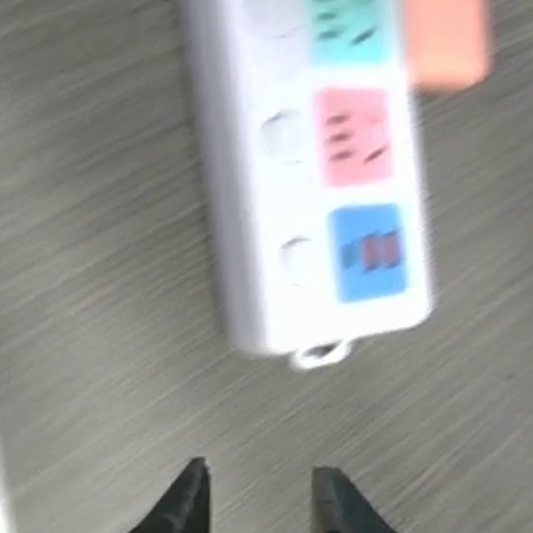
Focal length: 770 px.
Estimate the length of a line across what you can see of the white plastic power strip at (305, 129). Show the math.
Physical size: about 8.2 cm
Opposite edges: (203, 143), (415, 115)
Apparent size = sqrt((415 - 203)^2 + (143 - 115)^2) = 214 px
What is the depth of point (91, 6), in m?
0.254
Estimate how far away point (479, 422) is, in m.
0.366
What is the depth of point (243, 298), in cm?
27.0
